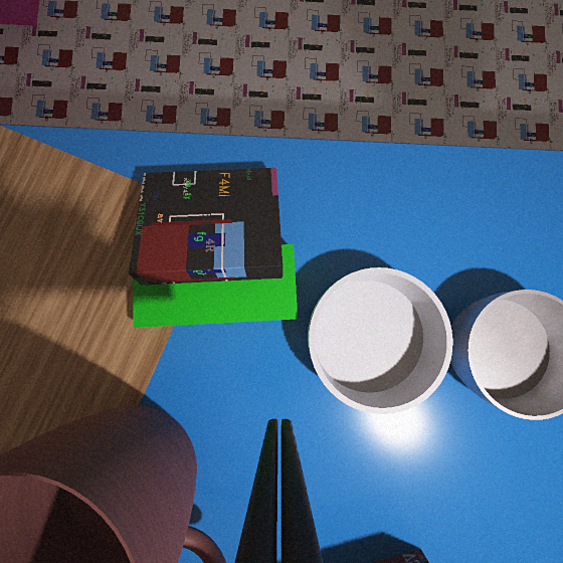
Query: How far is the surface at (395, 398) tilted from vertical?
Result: 4 degrees
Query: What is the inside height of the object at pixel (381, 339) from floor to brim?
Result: 25 mm
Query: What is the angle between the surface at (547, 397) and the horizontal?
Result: 83 degrees
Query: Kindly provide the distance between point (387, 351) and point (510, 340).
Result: 82 mm
